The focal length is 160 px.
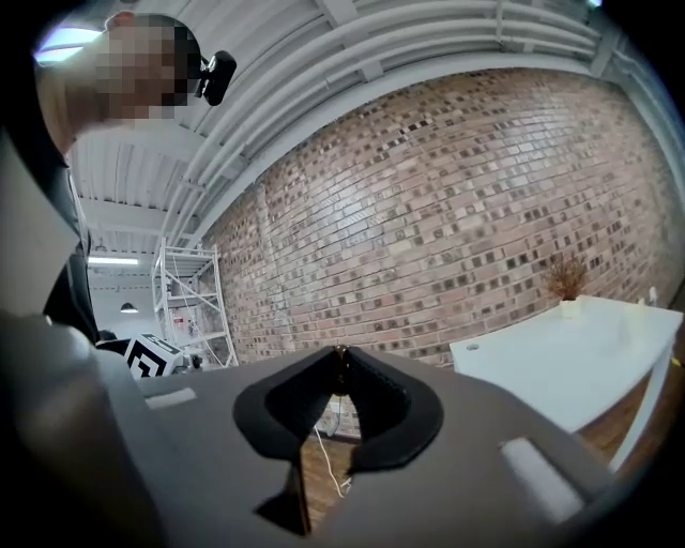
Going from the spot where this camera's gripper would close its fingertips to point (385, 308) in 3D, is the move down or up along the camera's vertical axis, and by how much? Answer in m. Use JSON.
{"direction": "down", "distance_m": 0.152}

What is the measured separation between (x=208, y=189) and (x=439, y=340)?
241.1 centimetres

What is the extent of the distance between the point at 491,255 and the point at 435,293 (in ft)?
1.084

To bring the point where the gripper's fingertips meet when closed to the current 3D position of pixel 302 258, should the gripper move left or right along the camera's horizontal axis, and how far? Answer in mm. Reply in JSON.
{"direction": "left", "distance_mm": 260}

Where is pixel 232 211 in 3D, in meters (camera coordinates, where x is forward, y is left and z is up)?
(1.492, 1.185, 0.625)

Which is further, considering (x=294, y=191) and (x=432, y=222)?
(x=294, y=191)

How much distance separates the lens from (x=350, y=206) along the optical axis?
0.905 meters

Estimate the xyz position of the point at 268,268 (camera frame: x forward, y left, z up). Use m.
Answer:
(1.195, 0.583, 0.010)

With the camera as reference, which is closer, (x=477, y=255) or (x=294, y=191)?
(x=477, y=255)

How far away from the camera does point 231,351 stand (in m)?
1.391

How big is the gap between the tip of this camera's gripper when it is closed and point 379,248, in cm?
76.7

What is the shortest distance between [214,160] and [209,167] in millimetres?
117

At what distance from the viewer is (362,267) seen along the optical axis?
0.869 m

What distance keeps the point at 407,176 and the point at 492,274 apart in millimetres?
654

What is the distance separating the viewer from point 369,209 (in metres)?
0.855

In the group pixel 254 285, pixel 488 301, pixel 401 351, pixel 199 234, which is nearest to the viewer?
pixel 488 301

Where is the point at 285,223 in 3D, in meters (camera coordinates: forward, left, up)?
(1.126, 0.423, 0.340)

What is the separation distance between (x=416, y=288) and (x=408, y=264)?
0.404 feet

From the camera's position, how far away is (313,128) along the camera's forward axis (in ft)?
3.440

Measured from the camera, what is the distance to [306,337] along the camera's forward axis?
40.31 inches

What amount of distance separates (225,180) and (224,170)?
591 mm

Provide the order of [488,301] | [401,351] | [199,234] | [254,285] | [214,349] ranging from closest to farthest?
[488,301]
[401,351]
[254,285]
[214,349]
[199,234]

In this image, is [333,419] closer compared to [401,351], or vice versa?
[401,351]

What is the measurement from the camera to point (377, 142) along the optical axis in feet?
2.732

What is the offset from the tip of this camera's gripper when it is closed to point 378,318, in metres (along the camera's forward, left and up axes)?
(0.718, -0.195, -0.207)

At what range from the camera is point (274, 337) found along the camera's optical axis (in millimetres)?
1162

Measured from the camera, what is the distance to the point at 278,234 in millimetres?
1149
